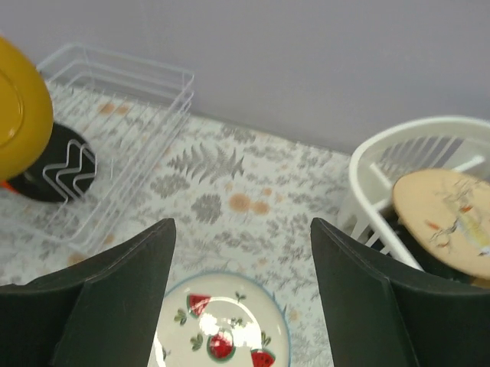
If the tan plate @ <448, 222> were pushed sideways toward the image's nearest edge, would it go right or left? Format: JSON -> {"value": "right"}
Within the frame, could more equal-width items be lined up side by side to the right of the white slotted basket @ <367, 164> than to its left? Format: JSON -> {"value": "no"}
